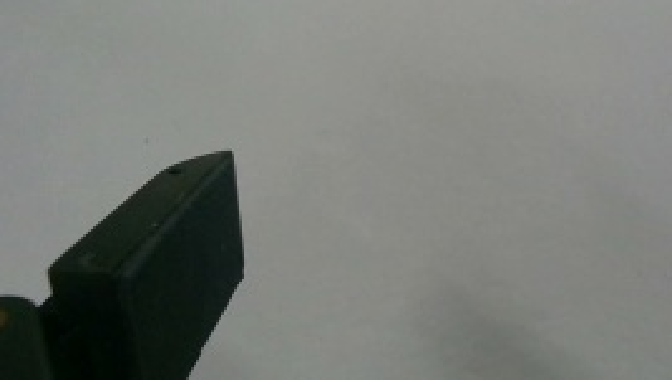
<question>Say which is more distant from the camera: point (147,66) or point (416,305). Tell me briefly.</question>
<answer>The more distant is point (147,66).</answer>
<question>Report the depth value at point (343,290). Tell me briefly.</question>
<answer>155 millimetres or so.</answer>
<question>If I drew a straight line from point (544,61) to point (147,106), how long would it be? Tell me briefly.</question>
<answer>It comes to 142 millimetres.</answer>
